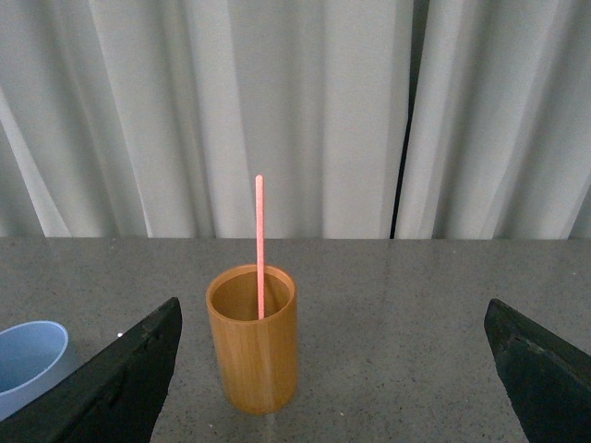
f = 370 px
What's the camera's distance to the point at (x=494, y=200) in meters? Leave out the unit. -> 0.605
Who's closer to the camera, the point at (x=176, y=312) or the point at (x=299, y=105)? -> point at (x=176, y=312)
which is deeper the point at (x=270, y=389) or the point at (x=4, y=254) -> point at (x=4, y=254)
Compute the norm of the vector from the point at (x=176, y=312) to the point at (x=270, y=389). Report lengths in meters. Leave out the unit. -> 0.279
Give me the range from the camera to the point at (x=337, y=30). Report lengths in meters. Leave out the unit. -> 0.482
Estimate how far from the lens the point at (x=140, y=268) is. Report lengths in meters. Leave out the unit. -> 0.579
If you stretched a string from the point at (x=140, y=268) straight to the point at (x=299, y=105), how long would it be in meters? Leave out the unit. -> 0.356
